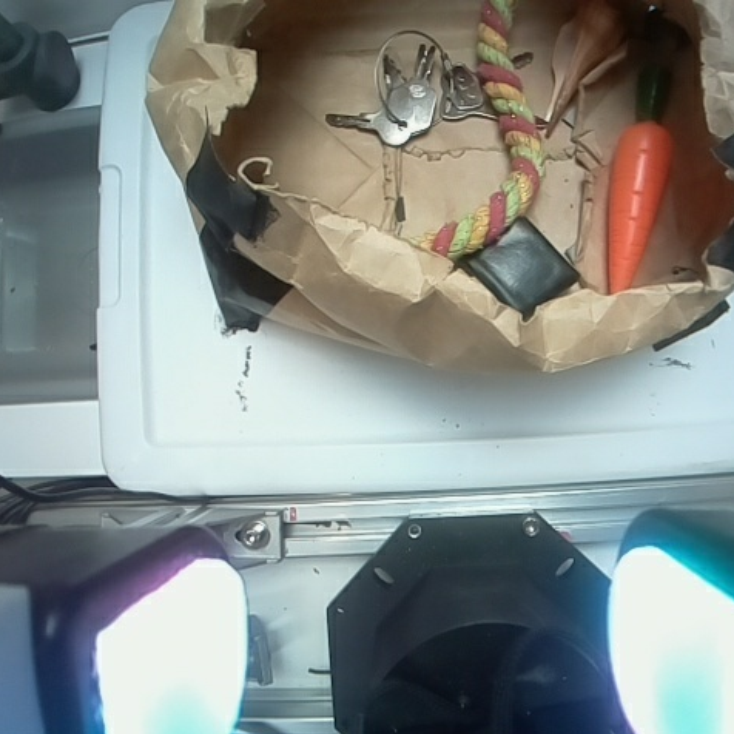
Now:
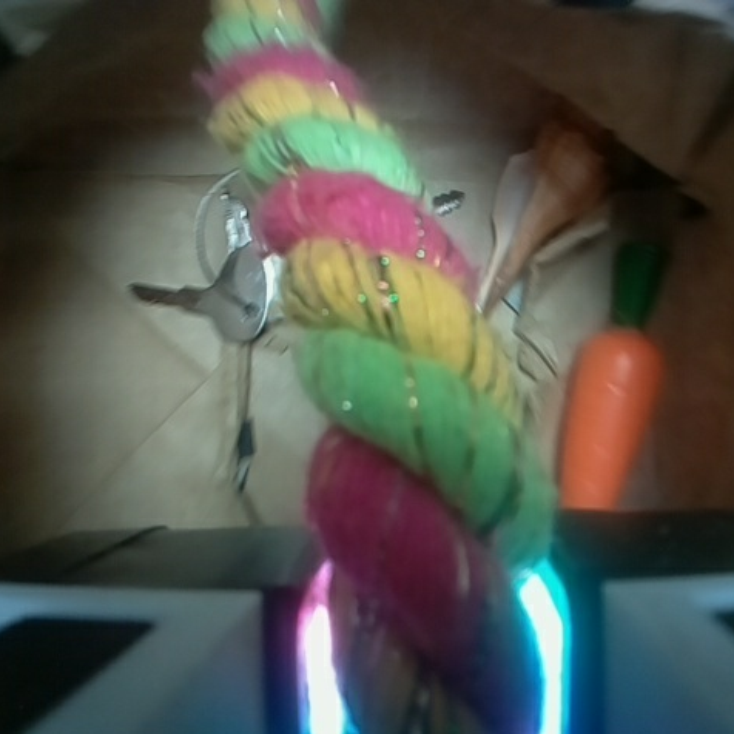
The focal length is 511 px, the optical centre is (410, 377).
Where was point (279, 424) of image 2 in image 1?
[420, 200]
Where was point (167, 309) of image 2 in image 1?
[348, 130]
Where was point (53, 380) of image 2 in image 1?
[280, 175]
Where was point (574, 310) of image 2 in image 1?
[610, 121]
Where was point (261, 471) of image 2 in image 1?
[409, 227]
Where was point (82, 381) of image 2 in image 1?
[298, 175]
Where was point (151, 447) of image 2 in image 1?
[341, 214]
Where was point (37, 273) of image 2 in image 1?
[270, 112]
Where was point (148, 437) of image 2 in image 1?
[339, 207]
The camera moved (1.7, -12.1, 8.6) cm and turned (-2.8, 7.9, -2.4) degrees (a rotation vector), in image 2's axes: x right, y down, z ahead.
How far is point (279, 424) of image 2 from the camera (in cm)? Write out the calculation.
In image 1: (420, 200)
Lens distortion: small
Without the rotation = (420, 200) rotated by (2.8, -7.9, 2.4) degrees = (357, 169)
Parallax in y = 169 - 424 = -255 px
Pixels from centre = 169 - 377 = -208 px
Depth = (focal length * move down - pixels from centre * move ahead) / parallax = (511 * (-12.1) - (-208) * 8.6) / (-255) = (-6183.1 - (-1788.8)) / (-255) = -4394.3 / (-255) = 17.2 cm
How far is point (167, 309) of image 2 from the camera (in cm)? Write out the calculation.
In image 1: (348, 130)
Lens distortion: small
Without the rotation = (348, 130) rotated by (2.8, -7.9, 2.4) degrees = (284, 87)
Parallax in y = 87 - 309 = -222 px
Pixels from centre = 87 - 377 = -290 px
Depth = (focal length * move down - pixels from centre * move ahead) / parallax = (511 * (-12.1) - (-290) * 8.6) / (-222) = (-6183.1 - (-2494)) / (-222) = -3689.1 / (-222) = 16.6 cm
